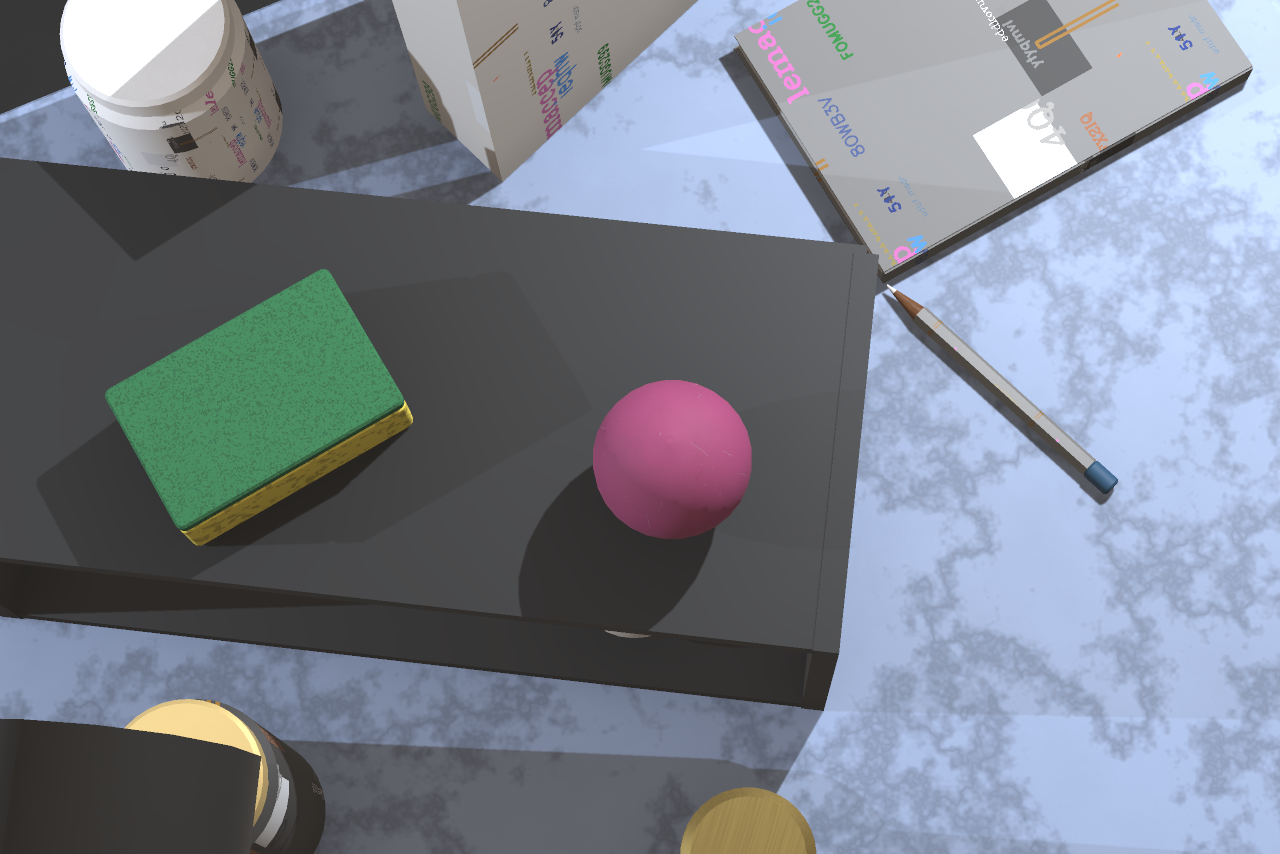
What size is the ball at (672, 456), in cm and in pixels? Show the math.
Real span ≈ 6.0 cm
Opposite edges: (672, 380), (672, 538)
Span in pixels = 538 - 380 = 158 px
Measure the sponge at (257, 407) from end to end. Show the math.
Real span ≈ 9.9 cm
Opposite edges: (146, 472), (371, 343)
Span in pixels = √((371 - 146)² + (472 - 343)²) = 259 px
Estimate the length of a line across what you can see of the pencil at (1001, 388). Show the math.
Real span ≈ 14.0 cm
Opposite edges: (887, 285), (1112, 488)
Span in pixels = √((1112 - 887)² + (488 - 285)²) = 303 px
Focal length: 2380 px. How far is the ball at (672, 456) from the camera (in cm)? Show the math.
Depth = focal length · real span / span in pixels = 2380 · 6.0 / 158 = 90.4 cm
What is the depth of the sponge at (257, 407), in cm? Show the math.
Depth = focal length · real span / span in pixels = 2380 · 9.9 / 259 = 91.0 cm
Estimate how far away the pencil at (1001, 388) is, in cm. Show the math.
Depth = focal length · real span / span in pixels = 2380 · 14.0 / 303 = 110.0 cm
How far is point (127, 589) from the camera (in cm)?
108.6
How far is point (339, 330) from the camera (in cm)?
92.8
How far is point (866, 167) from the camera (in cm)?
112.1
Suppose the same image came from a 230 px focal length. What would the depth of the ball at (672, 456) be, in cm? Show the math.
Depth = focal length · real span / span in pixels = 230 · 6.0 / 158 = 8.7 cm
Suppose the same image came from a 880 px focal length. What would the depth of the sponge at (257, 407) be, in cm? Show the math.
Depth = focal length · real span / span in pixels = 880 · 9.9 / 259 = 33.6 cm
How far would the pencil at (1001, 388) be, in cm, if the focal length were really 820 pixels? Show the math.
Depth = focal length · real span / span in pixels = 820 · 14.0 / 303 = 37.9 cm
